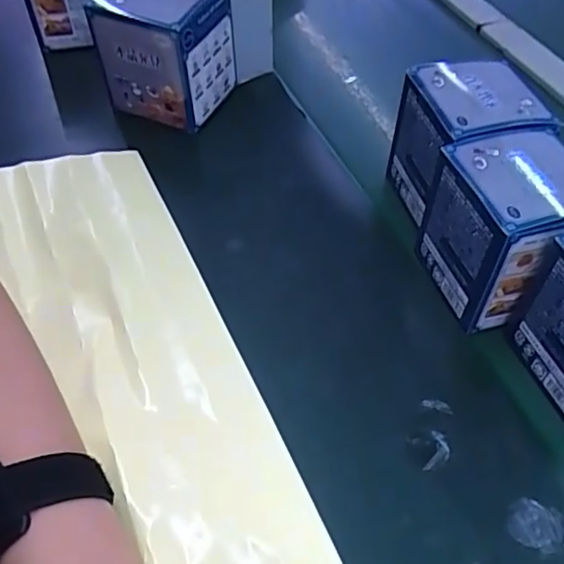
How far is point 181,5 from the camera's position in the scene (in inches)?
18.25

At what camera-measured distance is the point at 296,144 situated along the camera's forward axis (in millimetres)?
505

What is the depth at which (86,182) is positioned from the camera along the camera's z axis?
1.489 feet

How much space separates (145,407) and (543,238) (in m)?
0.240

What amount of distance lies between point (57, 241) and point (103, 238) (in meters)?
0.030

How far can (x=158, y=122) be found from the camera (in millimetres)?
529

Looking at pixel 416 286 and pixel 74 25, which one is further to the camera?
pixel 74 25

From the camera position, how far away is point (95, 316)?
37.6 cm

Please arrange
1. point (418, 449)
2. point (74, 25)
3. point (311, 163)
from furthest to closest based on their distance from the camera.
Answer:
point (74, 25)
point (311, 163)
point (418, 449)

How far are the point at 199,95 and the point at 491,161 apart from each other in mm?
259

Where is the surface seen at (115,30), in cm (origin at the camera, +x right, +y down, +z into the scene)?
(-11.9, -18.1, 44.8)

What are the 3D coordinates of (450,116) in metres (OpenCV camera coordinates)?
(0.109, -0.107, 0.388)

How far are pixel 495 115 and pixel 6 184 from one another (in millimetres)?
343

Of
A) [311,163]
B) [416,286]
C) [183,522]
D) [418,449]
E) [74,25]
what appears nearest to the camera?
[183,522]

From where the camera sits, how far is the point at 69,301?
38.1cm

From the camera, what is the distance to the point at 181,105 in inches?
20.08

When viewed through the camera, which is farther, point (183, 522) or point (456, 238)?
point (456, 238)

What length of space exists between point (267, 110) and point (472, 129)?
0.206 meters

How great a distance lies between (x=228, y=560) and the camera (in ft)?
0.909

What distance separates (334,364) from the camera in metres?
0.386

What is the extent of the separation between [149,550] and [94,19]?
1.178ft

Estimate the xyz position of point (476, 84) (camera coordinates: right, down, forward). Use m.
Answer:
(0.134, -0.136, 0.411)

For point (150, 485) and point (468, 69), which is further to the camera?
point (468, 69)
